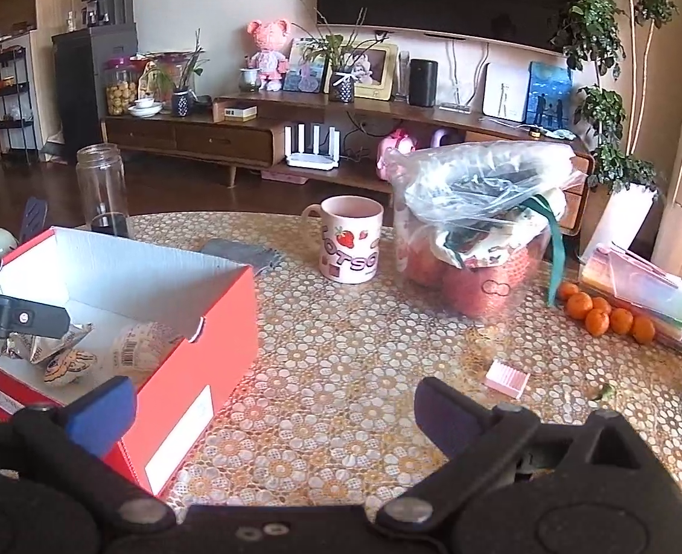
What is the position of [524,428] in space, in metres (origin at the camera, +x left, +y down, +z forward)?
(-0.038, 0.030, 0.083)

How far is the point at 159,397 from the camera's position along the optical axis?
28.2cm

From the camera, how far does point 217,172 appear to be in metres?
2.31

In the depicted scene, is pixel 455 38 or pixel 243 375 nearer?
pixel 243 375

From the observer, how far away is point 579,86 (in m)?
1.61

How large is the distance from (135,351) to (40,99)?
2.99 meters

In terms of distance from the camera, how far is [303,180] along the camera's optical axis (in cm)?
222.7

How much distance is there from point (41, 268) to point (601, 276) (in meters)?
0.74

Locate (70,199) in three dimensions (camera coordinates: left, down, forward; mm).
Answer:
(1418, -419, 2053)

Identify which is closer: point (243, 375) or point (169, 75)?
point (243, 375)

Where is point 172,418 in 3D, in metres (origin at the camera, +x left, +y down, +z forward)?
(0.122, 0.106, 0.304)

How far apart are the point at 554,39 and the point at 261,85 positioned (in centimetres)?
140.4

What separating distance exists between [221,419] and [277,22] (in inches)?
82.66

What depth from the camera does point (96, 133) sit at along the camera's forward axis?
230.1 centimetres

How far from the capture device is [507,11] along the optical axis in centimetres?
154.8

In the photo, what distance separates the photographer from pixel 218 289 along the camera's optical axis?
428mm

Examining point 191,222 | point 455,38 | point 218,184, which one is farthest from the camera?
point 218,184

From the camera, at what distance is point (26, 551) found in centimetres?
3.8

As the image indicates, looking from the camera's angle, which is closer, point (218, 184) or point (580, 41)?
point (580, 41)

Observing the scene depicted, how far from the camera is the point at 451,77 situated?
1.86 metres

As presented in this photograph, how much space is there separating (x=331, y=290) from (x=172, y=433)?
0.31 meters

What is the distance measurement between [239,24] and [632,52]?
1.88 metres

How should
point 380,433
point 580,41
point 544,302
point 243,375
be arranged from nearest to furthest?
1. point 380,433
2. point 243,375
3. point 544,302
4. point 580,41
